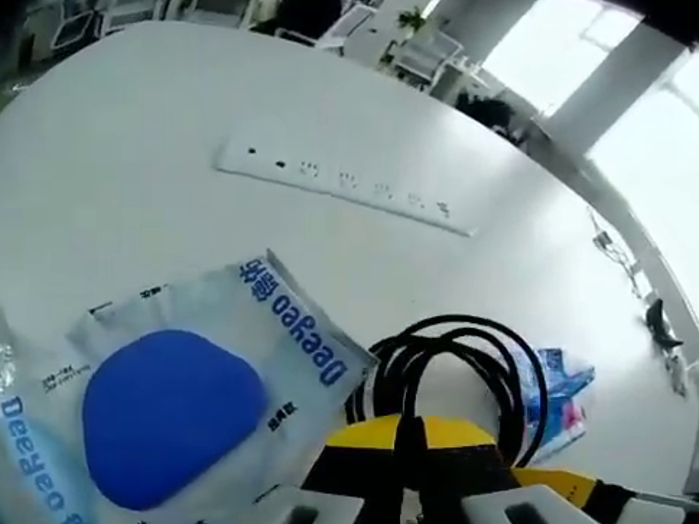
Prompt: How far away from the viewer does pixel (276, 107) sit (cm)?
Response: It's roughly 35.6 cm from the lens.

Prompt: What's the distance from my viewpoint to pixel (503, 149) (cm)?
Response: I'd estimate 76.6 cm.

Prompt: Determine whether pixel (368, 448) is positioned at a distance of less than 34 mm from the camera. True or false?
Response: false

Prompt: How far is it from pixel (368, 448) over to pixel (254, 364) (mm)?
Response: approx 90 mm

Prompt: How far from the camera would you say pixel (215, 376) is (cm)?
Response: Close to 13.7 cm.

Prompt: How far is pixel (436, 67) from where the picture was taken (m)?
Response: Pixel (436, 67) sits about 2.496 m away.

